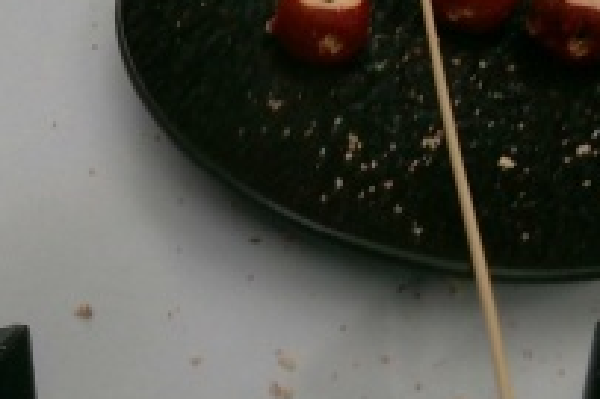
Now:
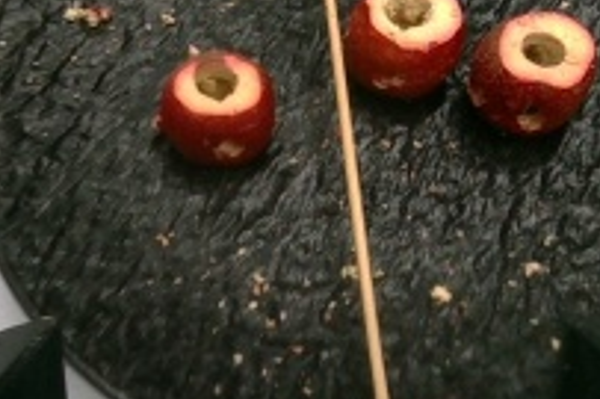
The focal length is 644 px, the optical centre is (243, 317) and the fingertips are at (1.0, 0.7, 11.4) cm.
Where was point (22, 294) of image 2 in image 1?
[162, 117]
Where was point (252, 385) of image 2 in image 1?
[352, 201]
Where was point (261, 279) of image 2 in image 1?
[355, 139]
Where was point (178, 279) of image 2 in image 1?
[286, 130]
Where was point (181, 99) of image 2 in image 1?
out of view
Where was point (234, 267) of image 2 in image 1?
[332, 130]
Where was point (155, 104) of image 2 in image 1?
[265, 19]
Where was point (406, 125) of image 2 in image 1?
[473, 51]
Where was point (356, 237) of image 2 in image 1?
[441, 115]
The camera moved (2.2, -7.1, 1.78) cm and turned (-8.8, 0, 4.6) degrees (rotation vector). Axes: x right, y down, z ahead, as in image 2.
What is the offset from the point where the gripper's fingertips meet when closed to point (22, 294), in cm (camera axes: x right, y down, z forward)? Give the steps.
Same point in image 1: (162, 117)
Lens distortion: small
Corrected for the turn = (162, 117) rotated by (8.8, 0, -4.6) degrees = (136, 10)
Parallax in y = 10 − 294 = -284 px
Pixels from centre = 10 − 317 = -307 px
Depth = (focal length × move down − pixels from centre × move ahead) / parallax = (644 × (-7.1) − (-307) × 1.78) / (-284) = (-4572.4 − (-546.46)) / (-284) = -4025.94 / (-284) = 14.2 cm
Right of the camera = (x − centre x) × depth / focal length = (22 − 243) × 14.2 / 644 = -4.9 cm
Down from the camera = (y − centre y) × depth / focal length = (294 − 317) × 14.2 / 644 = -0.5 cm
From the fingertips = (right, down, depth) − fingertips = (-4.9, -0.5, 14.2) − (1.0, 0.7, 11.4) = (-5.9, -1.2, 2.8) cm
If I closed now, would that point be between the fingertips? no
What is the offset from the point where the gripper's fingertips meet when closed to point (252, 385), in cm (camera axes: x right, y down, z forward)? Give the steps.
Same point in image 1: (352, 201)
Lens distortion: small
Corrected for the turn = (352, 201) rotated by (8.8, 0, -4.6) degrees = (342, 86)
Parallax in y = 86 − 385 = -299 px
Pixels from centre = 86 − 317 = -231 px
Depth = (focal length × move down − pixels from centre × move ahead) / parallax = (644 × (-7.1) − (-231) × 1.78) / (-299) = (-4572.4 − (-411.18)) / (-299) = -4161.22 / (-299) = 13.9 cm
Right of the camera = (x − centre x) × depth / focal length = (252 − 243) × 13.9 / 644 = 0.2 cm
Down from the camera = (y − centre y) × depth / focal length = (385 − 317) × 13.9 / 644 = 1.5 cm
From the fingertips = (right, down, depth) − fingertips = (0.2, 1.5, 13.9) − (1.0, 0.7, 11.4) = (-0.8, 0.8, 2.5) cm
If I closed now, would that point be between the fingertips? no
